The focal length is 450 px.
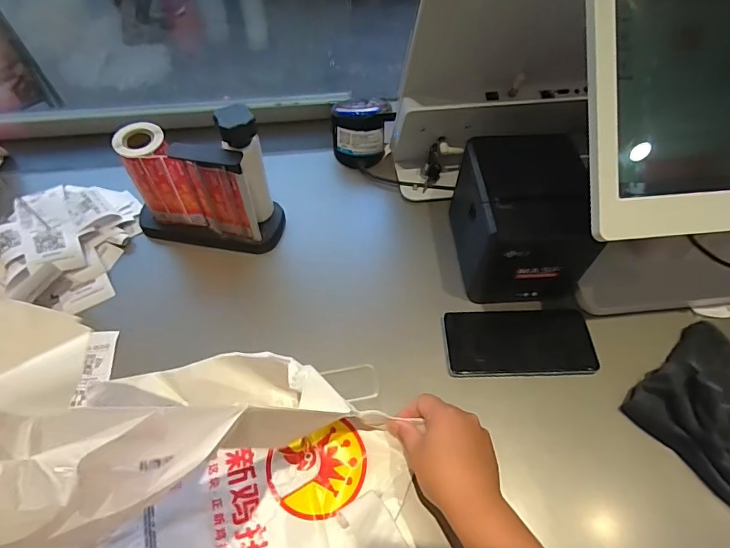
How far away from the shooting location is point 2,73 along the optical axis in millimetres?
1988

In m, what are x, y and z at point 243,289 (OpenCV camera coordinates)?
(-0.182, 0.023, 0.680)

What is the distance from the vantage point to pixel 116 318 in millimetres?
547

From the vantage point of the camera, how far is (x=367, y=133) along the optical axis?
2.046 ft

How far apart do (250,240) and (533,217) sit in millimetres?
330

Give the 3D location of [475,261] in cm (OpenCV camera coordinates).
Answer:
(12.2, -1.4, 50.2)

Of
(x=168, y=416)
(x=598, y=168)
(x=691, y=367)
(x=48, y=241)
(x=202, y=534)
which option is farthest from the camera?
(x=48, y=241)

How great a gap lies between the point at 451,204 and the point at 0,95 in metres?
2.370

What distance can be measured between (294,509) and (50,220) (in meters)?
0.444

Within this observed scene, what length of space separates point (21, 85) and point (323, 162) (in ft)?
7.185

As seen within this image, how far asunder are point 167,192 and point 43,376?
1.170 ft

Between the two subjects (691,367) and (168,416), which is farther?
(691,367)

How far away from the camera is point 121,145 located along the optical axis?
0.490 meters

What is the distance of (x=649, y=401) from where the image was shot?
0.456 m

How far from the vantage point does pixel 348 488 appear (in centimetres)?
42.5

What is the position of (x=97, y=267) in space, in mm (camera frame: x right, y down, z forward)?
(-321, -8, 543)

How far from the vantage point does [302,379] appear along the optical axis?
0.398 m

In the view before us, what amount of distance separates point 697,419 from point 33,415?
0.535 m

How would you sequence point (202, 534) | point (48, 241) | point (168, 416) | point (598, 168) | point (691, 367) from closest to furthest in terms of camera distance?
point (168, 416)
point (598, 168)
point (202, 534)
point (691, 367)
point (48, 241)

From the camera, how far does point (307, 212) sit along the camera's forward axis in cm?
71.8

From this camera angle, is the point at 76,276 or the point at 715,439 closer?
the point at 715,439

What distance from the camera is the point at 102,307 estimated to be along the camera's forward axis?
21.08 inches

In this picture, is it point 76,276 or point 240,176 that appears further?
point 76,276
